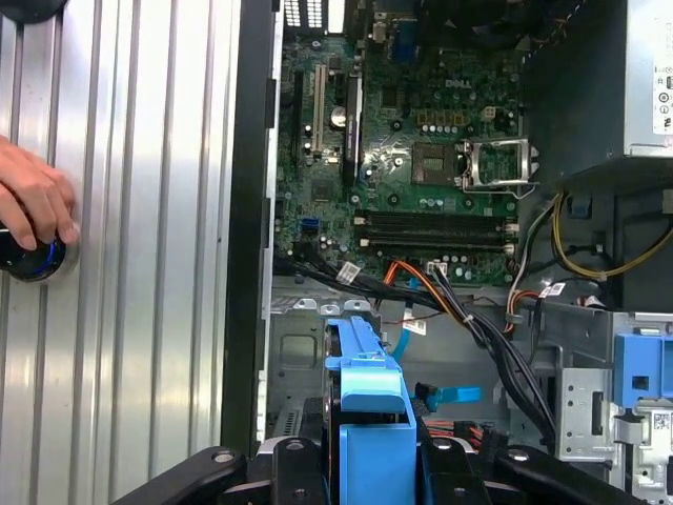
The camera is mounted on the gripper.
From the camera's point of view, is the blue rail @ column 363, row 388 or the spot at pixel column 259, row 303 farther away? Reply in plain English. Looking at the spot at pixel column 259, row 303 and the blue rail @ column 363, row 388, the one further back is the spot at pixel column 259, row 303.
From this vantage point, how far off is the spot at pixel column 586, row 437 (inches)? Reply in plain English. The estimated depth of the spot at pixel column 586, row 437 from the camera is 10.6 in.
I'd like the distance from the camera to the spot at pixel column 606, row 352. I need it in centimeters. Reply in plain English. In camera coordinates, the spot at pixel column 606, row 352 has a depth of 27.6 cm.
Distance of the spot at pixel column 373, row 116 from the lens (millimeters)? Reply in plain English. The spot at pixel column 373, row 116 has a depth from the camera of 416 mm.
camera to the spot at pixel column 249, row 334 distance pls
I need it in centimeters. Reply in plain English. The distance from the camera to the spot at pixel column 249, row 334 is 25.5 cm.
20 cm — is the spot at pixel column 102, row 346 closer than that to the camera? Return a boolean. False
